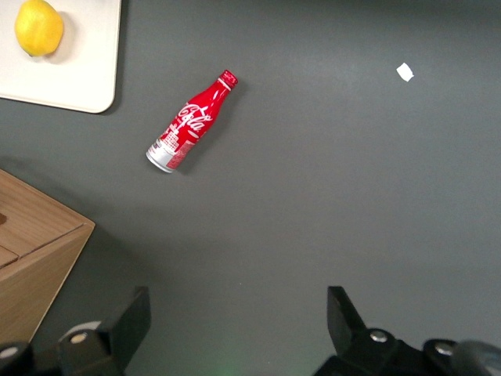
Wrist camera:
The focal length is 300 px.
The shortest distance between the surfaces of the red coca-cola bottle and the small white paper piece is 10.6 in.
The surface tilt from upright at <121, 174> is 90 deg.
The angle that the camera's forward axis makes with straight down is 11 deg.
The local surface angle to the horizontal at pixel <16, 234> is 90 deg.
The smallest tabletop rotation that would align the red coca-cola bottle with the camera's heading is 42 deg.
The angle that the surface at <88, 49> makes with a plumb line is 89 deg.
